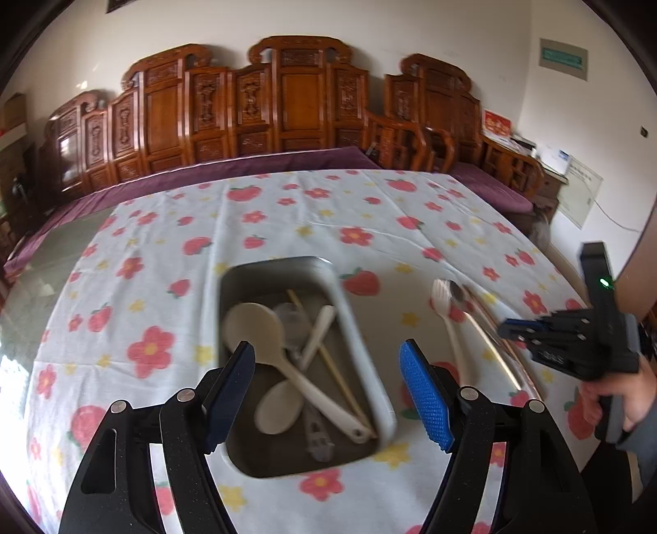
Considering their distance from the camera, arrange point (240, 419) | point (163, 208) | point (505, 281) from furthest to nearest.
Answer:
point (163, 208), point (505, 281), point (240, 419)

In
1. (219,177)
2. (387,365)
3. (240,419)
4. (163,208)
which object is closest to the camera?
(240,419)

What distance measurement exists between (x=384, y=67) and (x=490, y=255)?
4.131 feet

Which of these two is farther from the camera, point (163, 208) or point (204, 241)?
point (163, 208)

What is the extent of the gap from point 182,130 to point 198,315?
114.5 centimetres

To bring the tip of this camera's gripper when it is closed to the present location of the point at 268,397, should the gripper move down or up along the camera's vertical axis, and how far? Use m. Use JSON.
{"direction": "down", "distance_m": 0.065}

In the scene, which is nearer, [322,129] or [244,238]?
[244,238]

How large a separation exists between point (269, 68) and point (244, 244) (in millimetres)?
1088

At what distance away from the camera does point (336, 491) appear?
0.497ft

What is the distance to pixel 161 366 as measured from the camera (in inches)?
8.57

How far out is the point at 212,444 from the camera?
0.06 metres

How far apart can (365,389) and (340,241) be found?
240 millimetres

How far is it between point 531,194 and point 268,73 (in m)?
1.48

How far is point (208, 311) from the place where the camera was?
0.28 meters

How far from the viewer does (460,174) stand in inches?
39.40

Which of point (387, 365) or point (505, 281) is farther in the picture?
point (505, 281)

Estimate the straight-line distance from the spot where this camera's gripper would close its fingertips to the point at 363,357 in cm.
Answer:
8.3

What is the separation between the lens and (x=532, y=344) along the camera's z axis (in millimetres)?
175

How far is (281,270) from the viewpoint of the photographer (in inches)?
10.98

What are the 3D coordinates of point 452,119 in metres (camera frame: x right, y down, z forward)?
(0.747, -0.964, 1.161)

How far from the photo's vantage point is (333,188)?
53.8 centimetres

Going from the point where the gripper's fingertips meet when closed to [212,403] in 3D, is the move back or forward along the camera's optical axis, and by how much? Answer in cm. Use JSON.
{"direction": "back", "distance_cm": 5.9}

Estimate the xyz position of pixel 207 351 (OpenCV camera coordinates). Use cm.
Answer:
(-12.8, 7.6, 24.0)

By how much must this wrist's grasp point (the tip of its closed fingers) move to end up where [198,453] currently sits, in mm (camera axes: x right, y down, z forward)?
(-35, 13, -81)

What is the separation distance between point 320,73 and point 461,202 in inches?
38.21

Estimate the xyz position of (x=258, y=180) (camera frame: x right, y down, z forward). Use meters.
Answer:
(-0.166, -0.237, 0.558)

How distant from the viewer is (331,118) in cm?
106.7
